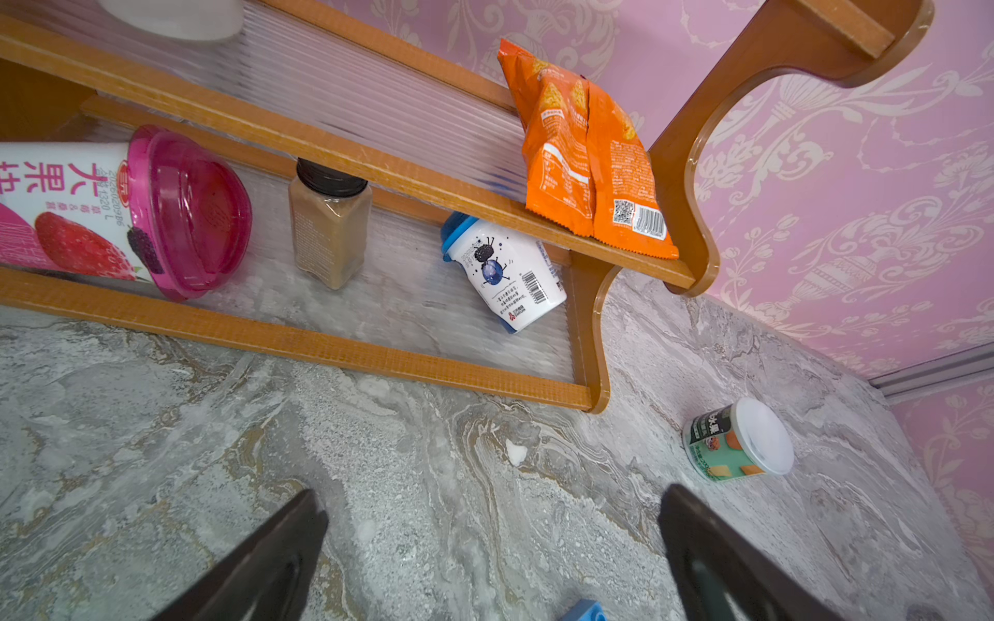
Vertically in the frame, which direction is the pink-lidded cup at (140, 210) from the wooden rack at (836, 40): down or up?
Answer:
Down
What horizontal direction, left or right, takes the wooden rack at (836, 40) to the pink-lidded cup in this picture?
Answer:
Left
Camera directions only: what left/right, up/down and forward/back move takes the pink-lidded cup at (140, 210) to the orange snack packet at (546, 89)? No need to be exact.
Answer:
227 mm to the right, then 78 mm up, then 28 mm forward
